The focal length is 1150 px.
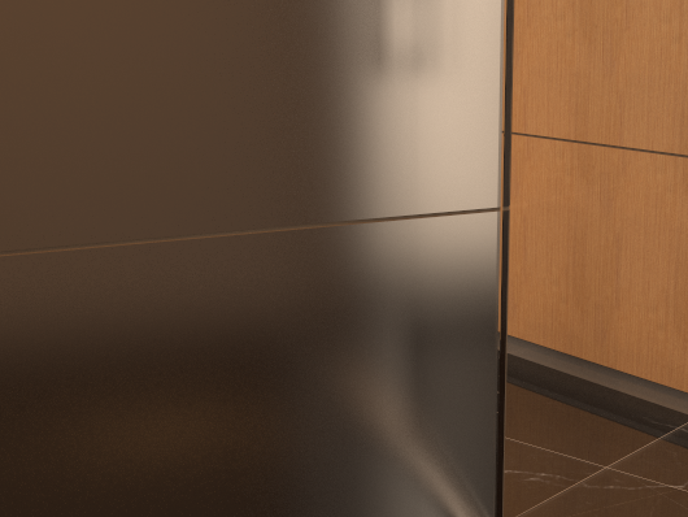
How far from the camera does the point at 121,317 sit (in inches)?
99.9

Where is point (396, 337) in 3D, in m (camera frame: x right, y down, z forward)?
(0.13, 0.19, 2.82)

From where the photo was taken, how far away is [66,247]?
2.47 m

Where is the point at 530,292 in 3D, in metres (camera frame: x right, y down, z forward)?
(0.46, 0.08, 2.81)

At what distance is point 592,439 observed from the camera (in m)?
2.69

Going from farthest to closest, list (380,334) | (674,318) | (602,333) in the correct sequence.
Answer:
(380,334), (602,333), (674,318)

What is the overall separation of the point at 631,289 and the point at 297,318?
2.53 feet

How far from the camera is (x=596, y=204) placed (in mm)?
2590

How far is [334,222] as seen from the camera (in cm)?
270

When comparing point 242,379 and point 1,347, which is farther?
point 242,379

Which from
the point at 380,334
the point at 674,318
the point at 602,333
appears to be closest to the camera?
the point at 674,318

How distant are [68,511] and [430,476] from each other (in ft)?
2.97

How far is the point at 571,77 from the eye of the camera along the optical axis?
261cm

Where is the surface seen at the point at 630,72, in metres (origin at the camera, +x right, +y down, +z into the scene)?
(0.61, -0.40, 2.46)

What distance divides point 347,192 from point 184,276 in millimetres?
420

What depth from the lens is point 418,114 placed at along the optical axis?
273 cm

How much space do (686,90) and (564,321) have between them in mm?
653

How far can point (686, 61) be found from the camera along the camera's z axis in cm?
233

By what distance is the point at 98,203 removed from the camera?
2.47m

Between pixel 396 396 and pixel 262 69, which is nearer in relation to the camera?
pixel 262 69

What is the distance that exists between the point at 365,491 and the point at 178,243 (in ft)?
2.63

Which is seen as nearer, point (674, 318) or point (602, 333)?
point (674, 318)

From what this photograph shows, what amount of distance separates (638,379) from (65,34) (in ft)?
4.63
